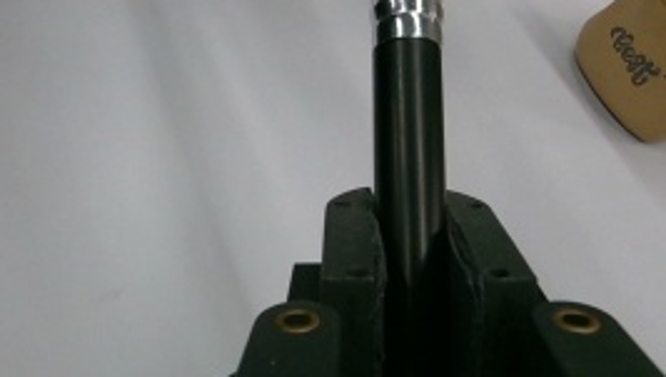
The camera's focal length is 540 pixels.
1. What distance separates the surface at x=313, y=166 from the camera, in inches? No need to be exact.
9in
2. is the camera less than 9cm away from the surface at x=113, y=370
no
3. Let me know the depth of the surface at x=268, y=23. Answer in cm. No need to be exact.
26cm
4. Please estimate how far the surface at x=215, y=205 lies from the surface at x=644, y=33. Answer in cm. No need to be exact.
21cm
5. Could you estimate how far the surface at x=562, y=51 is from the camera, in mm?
300mm
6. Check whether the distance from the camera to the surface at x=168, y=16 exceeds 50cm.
no
